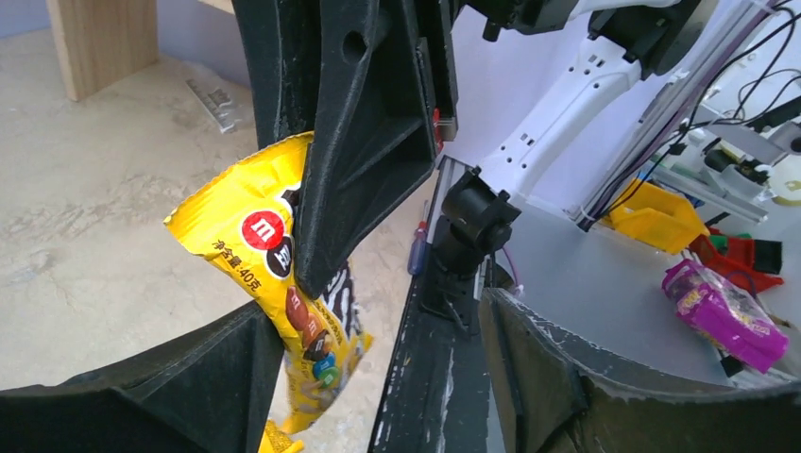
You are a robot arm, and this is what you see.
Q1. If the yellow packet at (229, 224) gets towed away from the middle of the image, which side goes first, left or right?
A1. Left

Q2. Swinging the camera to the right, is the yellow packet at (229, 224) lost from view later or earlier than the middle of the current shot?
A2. Earlier

